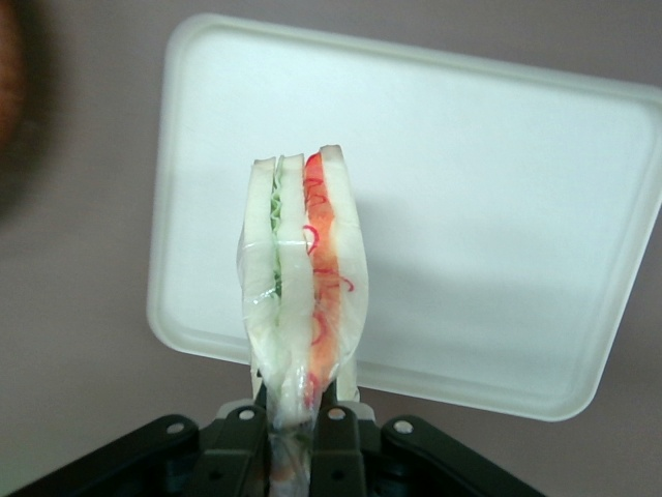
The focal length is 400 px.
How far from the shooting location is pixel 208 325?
34.8 centimetres

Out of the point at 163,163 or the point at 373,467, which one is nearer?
the point at 373,467

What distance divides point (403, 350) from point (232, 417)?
0.245 m

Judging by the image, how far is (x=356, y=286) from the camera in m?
0.136

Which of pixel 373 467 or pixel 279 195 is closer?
pixel 373 467

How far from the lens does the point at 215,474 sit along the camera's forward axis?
0.086 meters

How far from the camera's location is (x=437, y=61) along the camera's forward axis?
29.5 centimetres

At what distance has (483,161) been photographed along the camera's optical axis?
307mm

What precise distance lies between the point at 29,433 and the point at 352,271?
16.60 inches

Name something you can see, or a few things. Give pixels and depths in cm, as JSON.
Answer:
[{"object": "sandwich", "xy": [300, 281], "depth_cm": 13.3}, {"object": "tray", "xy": [487, 198], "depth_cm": 31.2}]

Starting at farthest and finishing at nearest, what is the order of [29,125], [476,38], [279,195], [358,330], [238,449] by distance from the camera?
[29,125] → [476,38] → [279,195] → [358,330] → [238,449]

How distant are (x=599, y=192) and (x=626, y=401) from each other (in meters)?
0.181

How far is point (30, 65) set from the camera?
1.000 ft

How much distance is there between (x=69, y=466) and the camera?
0.094 m

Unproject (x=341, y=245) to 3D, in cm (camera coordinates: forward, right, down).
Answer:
(13.9, 0.3, -0.3)

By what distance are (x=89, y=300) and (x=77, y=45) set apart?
8.17 inches

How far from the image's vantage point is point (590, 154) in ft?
0.986

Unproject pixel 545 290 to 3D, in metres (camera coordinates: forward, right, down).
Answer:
(0.323, 0.172, 0.030)
